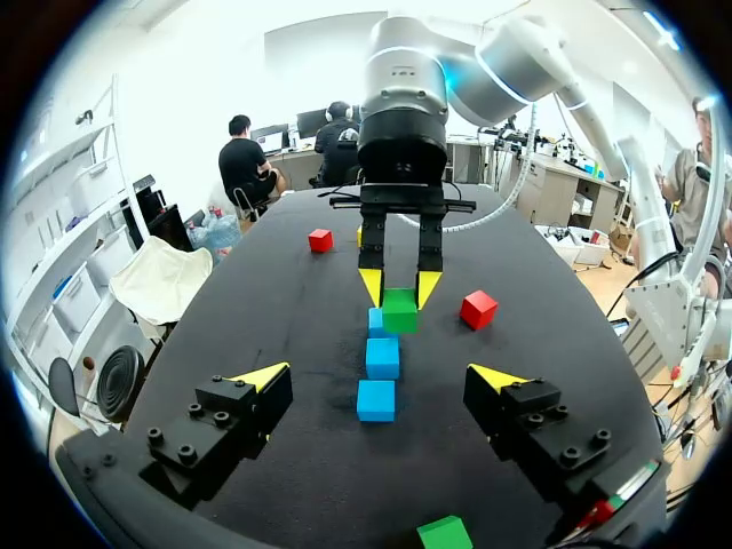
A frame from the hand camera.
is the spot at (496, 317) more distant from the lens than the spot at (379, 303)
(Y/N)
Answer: Y
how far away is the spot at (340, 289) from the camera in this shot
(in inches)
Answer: 13.2
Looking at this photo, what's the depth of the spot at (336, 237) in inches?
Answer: 18.1
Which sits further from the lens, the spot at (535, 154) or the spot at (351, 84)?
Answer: spot at (351, 84)
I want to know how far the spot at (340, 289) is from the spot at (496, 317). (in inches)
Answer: 8.5
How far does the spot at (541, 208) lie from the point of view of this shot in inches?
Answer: 61.2
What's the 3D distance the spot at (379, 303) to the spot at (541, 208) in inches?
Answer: 77.7
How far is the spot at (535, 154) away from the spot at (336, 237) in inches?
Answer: 90.7
